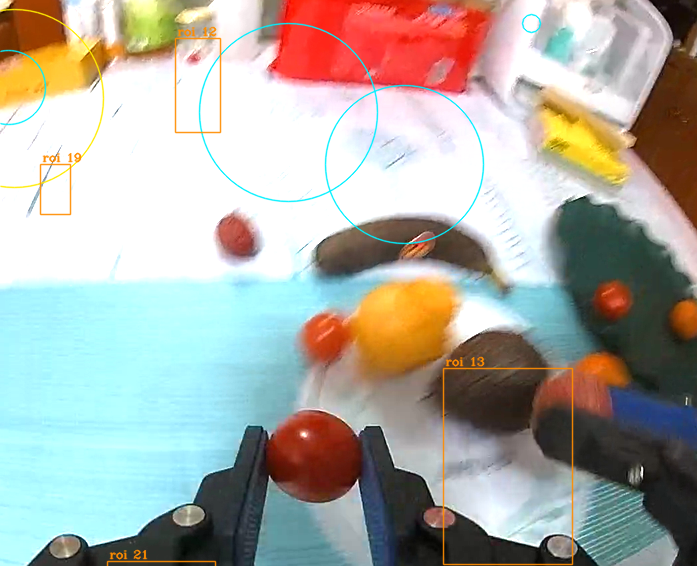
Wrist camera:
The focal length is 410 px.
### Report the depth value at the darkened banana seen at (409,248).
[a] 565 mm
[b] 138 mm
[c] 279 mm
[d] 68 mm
[c] 279 mm

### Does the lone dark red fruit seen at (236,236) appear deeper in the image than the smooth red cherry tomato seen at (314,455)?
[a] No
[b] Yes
[b] Yes

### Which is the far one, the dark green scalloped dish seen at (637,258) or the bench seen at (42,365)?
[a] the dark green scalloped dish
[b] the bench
[a] the dark green scalloped dish

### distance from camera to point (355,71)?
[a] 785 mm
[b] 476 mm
[b] 476 mm

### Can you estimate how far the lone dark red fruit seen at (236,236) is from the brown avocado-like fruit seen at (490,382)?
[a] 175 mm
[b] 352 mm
[a] 175 mm

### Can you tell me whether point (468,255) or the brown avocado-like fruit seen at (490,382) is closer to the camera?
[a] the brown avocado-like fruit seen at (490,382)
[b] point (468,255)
[a] the brown avocado-like fruit seen at (490,382)

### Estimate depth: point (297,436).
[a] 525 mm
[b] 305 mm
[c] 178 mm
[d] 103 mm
[d] 103 mm

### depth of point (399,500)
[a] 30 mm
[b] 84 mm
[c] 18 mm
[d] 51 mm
[b] 84 mm

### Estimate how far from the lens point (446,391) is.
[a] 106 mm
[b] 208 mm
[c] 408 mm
[b] 208 mm

